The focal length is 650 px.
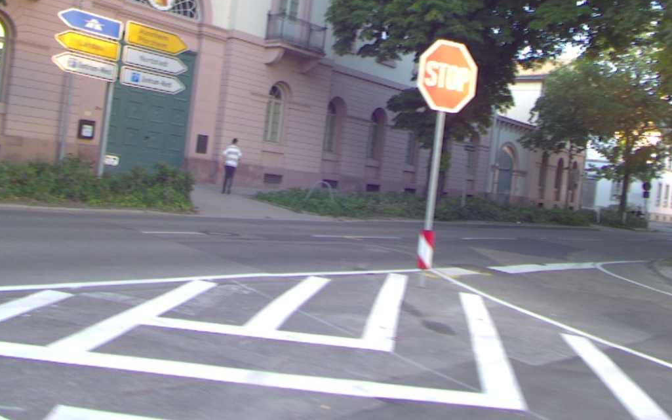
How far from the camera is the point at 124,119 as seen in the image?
21.1 meters

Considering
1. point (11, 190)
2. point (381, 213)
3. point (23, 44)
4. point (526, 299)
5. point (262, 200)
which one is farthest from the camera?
point (381, 213)

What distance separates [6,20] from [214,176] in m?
8.60

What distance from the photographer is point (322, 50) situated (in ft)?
83.4

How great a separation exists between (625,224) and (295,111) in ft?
79.1

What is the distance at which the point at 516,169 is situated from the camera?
4301 centimetres

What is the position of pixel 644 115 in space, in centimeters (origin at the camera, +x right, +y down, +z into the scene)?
(1783, -528, 3780)

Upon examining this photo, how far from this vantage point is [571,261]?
16.0 metres

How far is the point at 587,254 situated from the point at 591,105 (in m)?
16.3

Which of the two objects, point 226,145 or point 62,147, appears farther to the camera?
point 226,145

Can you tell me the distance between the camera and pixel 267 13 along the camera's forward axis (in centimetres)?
2410

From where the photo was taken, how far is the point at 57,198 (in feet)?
43.6

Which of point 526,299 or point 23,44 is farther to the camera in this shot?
point 23,44

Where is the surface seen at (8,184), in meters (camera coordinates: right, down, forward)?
(-6.70, -0.50, 12.99)

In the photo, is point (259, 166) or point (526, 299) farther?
point (259, 166)

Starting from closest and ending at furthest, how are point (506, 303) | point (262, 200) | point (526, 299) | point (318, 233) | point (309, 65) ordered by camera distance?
1. point (506, 303)
2. point (526, 299)
3. point (318, 233)
4. point (262, 200)
5. point (309, 65)

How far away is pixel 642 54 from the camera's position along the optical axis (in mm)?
38977

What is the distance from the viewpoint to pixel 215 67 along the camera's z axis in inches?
912

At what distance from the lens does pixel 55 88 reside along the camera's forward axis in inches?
729

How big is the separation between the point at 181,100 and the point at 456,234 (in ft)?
34.7

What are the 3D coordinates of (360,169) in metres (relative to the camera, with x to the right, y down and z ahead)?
(1.14, -1.86, 30.33)

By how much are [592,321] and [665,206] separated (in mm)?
65867

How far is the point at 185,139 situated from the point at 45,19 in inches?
256
